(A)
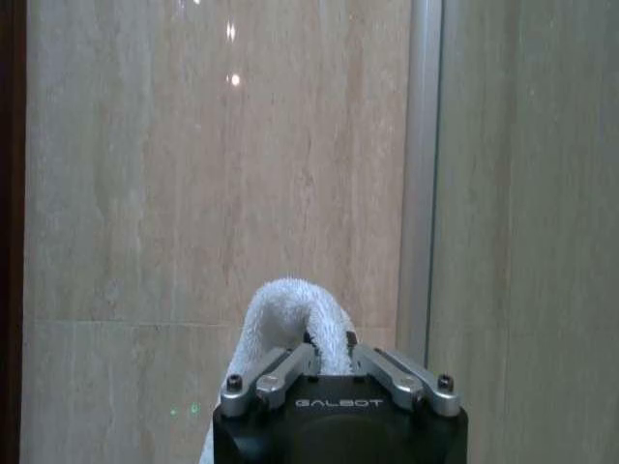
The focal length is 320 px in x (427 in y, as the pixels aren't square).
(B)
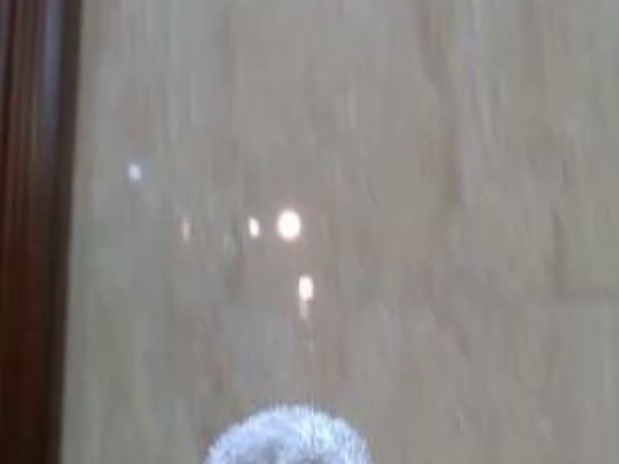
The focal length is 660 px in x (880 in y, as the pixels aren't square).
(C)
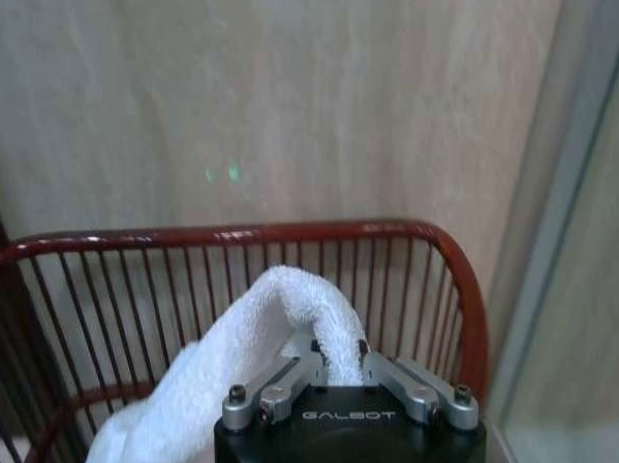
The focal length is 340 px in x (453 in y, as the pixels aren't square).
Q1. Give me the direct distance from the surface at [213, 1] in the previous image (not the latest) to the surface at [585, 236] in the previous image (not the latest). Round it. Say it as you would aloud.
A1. twenty-seven centimetres

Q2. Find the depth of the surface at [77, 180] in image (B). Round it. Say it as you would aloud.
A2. forty-three centimetres

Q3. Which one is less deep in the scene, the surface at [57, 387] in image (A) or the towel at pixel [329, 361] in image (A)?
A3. the towel at pixel [329, 361] in image (A)

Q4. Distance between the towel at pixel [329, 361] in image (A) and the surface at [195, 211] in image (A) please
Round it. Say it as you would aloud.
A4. thirty centimetres

